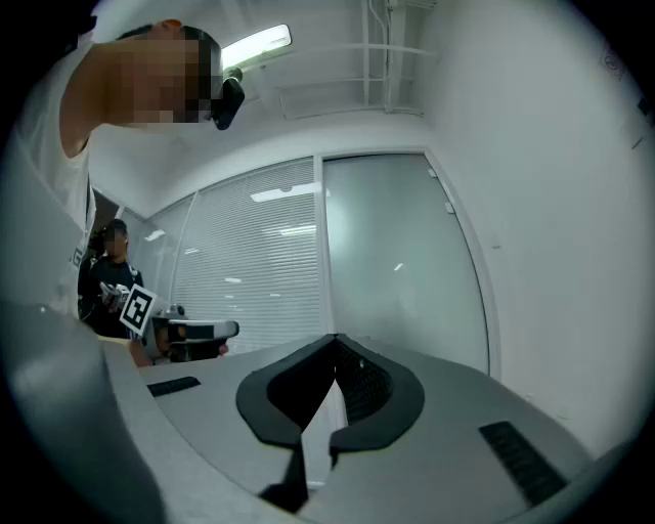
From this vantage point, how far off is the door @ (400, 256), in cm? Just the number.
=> 81.0
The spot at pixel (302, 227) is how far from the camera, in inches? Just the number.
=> 34.7
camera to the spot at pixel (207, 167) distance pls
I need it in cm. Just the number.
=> 128.3
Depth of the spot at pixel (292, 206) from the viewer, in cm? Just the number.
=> 94.4
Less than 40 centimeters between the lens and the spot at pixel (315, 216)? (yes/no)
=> no
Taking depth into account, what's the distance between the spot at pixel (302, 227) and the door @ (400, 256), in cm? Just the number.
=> 57.9
